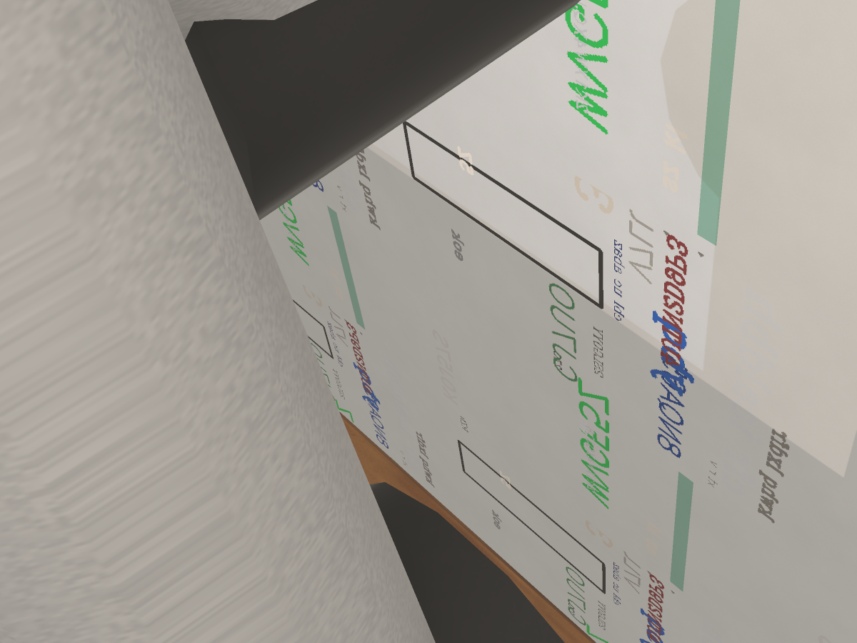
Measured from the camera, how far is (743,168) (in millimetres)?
507

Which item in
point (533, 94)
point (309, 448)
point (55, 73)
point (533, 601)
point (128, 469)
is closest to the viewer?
point (55, 73)

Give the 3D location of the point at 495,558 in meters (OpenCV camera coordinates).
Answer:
(0.027, 0.096, 0.484)

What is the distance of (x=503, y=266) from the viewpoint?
0.733 metres

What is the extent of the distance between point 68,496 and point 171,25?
5.2 centimetres

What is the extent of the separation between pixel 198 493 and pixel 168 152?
0.040m

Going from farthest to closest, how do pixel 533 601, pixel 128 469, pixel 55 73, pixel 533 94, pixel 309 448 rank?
pixel 533 94 > pixel 533 601 > pixel 309 448 > pixel 128 469 > pixel 55 73

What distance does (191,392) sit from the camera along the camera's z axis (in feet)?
0.437

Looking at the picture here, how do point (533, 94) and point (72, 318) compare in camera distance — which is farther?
point (533, 94)

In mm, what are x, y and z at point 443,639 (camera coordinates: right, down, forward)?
(3, 56, 211)

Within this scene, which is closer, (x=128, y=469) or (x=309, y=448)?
(x=128, y=469)

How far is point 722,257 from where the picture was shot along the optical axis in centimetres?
55.5

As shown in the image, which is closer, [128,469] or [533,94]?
[128,469]

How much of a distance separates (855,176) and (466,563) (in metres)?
0.304

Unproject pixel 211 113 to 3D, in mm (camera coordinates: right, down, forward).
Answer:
(-25, -24, 136)

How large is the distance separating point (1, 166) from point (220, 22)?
0.080 metres

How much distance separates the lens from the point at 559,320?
0.718 metres

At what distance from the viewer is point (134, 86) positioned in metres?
0.117

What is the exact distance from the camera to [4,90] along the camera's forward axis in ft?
0.343

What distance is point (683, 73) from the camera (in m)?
0.501

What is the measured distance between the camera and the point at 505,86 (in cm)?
61.2

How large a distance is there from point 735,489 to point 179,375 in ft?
1.924
